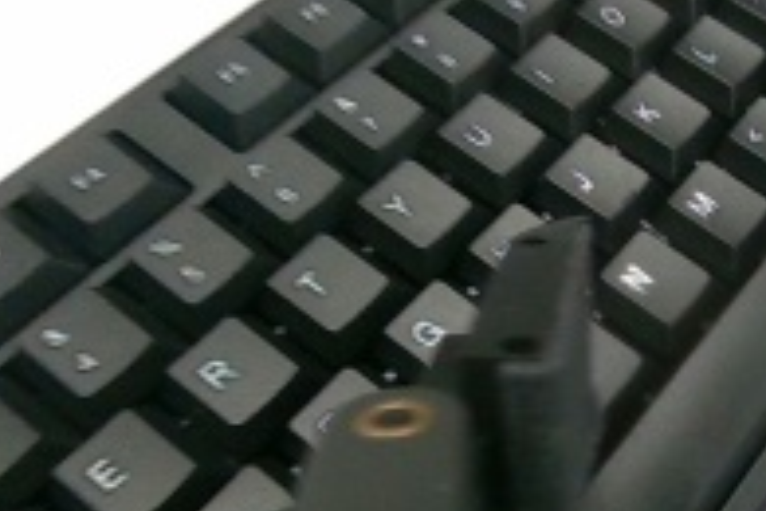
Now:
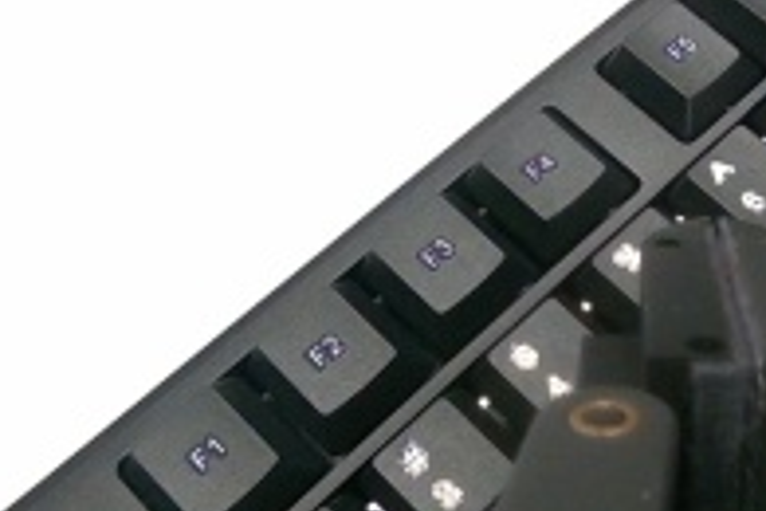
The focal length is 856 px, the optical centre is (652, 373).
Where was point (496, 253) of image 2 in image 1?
[41, 255]
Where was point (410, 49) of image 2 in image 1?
[27, 98]
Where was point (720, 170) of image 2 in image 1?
[258, 171]
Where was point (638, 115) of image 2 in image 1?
[195, 131]
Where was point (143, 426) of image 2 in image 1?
out of view
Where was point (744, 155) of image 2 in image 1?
[282, 157]
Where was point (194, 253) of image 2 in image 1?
out of view
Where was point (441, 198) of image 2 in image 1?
out of view
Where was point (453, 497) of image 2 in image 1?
out of view
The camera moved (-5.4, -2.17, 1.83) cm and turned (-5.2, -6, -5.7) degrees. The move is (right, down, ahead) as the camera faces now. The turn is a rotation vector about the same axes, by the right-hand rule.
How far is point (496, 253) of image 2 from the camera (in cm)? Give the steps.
Same point in image 1: (41, 255)
Lens distortion: small
Corrected for the turn = (41, 255) rotated by (5.2, 6, 5.7) degrees = (175, 132)
Disparity in x = 175 − 496 = -321 px
Pixels from centre = 175 − 652 = -477 px
Depth = (focal length × move right − pixels from centre × move ahead) ÷ disparity = (856 × (-5.4) − (-477) × 1.83) ÷ (-321) = (-4622.4 − (-872.91)) ÷ (-321) = -3749.49 ÷ (-321) = 11.7 cm
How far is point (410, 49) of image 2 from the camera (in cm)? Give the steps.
Same point in image 1: (27, 98)
Lens distortion: too large to triangulate
Estimated depth ≈ 15.0 cm
